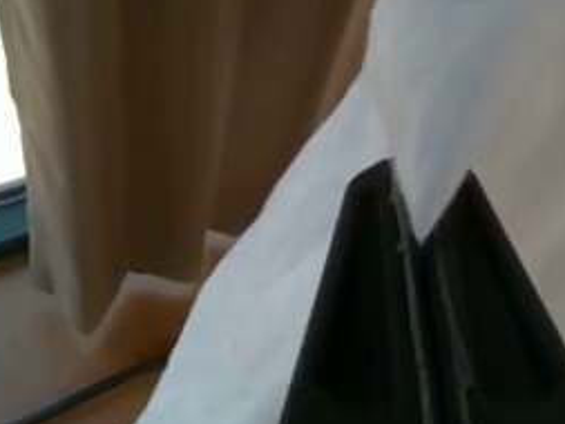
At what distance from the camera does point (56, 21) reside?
0.71 metres

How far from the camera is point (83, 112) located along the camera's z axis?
0.84 metres

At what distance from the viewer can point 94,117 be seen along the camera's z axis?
2.854 ft

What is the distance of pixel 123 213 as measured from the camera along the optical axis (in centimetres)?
109.3

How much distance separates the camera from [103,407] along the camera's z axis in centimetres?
127.0

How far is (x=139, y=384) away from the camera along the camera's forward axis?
129.5 centimetres

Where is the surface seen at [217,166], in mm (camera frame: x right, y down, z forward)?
(-91, -68, 1074)

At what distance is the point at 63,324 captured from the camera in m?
1.35

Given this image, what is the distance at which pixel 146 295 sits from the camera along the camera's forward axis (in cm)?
141.1

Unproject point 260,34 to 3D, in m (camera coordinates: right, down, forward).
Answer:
(-0.025, -0.219, 0.895)

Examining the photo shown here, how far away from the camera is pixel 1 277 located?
1385 millimetres

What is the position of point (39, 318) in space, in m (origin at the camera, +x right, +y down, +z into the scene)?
(-0.433, 0.191, 1.345)
